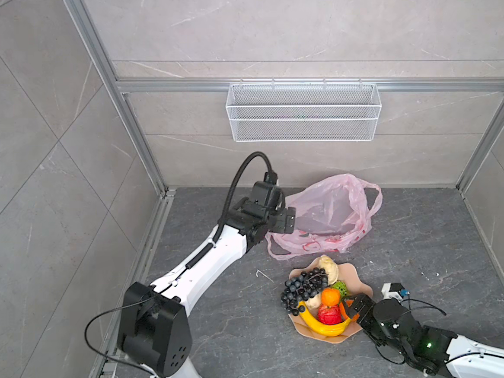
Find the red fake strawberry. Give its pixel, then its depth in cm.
(328, 314), 83.2 cm
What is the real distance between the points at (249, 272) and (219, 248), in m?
0.460
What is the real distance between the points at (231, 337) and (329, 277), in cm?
31.7
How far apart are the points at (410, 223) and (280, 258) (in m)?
0.481
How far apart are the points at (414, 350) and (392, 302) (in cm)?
10.0
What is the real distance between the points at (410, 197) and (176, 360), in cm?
99.4
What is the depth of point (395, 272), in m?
0.999
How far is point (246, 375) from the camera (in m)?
0.806
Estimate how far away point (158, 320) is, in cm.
44.2
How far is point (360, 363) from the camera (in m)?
0.824
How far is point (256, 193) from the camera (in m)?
0.660
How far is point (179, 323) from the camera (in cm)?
45.1
